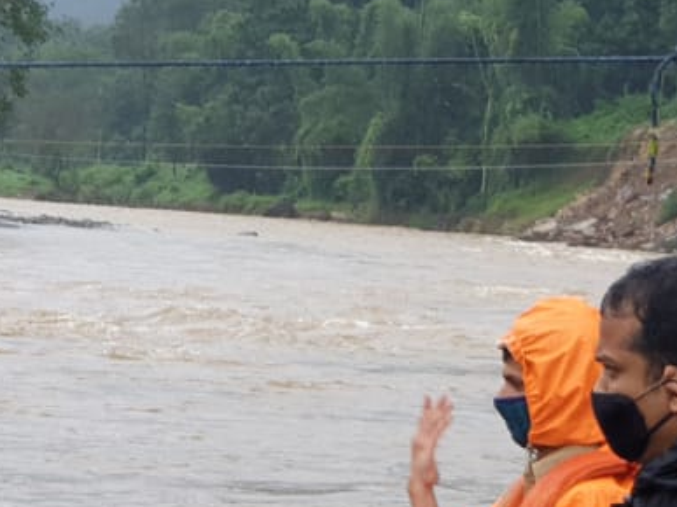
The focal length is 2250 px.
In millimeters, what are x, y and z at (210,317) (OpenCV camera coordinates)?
(-1634, 823, 29365)

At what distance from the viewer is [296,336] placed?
27.3 m

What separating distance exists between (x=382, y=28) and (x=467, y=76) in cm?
390

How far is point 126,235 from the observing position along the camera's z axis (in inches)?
2160

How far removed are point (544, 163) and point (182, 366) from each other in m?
51.5

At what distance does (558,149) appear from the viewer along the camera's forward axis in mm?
74434

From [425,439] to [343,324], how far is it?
81.9ft

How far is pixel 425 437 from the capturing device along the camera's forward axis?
4318 mm

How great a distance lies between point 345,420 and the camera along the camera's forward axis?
65.0ft

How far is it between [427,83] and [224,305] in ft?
155

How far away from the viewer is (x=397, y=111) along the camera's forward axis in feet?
256

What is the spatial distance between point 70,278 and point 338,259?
12454mm

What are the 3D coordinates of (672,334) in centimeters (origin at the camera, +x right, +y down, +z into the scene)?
(48, 12, 320)

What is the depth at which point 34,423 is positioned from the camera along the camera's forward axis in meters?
18.8

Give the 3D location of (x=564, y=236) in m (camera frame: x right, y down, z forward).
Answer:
(6.63, -0.49, 66.04)

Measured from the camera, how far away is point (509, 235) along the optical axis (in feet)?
231

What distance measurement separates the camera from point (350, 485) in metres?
16.2
